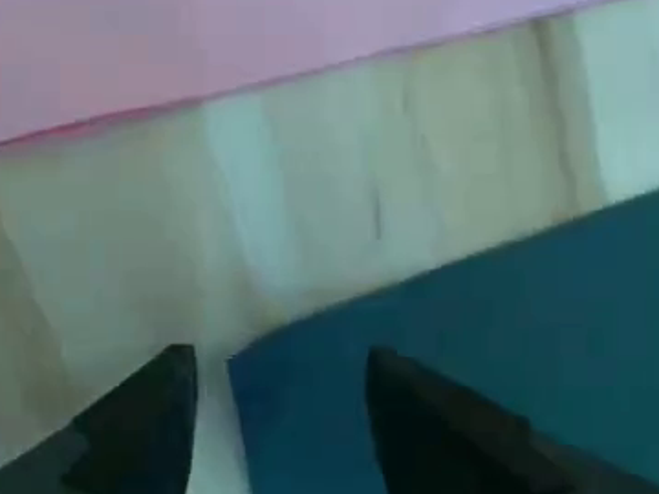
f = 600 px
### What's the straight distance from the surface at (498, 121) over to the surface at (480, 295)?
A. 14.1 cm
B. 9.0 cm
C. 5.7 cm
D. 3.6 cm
D.

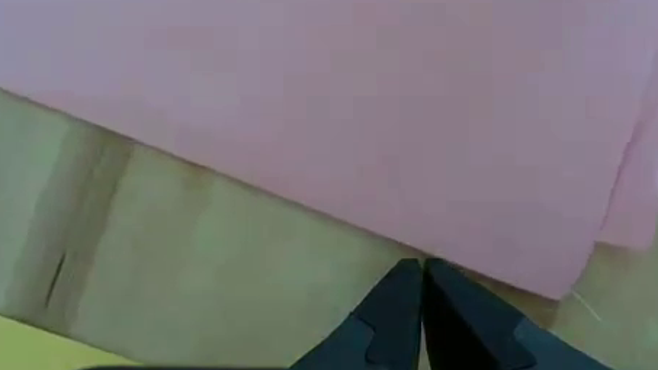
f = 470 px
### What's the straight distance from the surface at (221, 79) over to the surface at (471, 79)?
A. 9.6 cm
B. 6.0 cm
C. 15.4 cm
B.

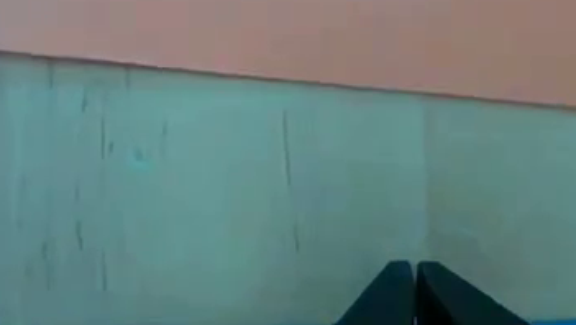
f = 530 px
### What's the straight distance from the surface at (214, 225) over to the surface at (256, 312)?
2.1 cm

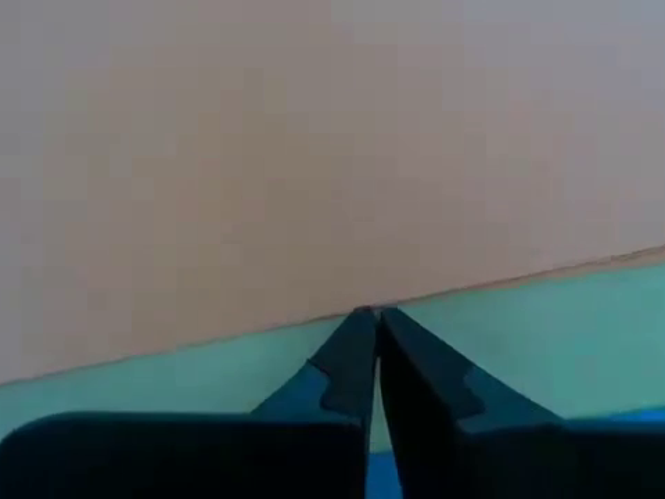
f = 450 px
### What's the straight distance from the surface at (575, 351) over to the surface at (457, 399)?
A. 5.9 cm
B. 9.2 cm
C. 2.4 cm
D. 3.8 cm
A.

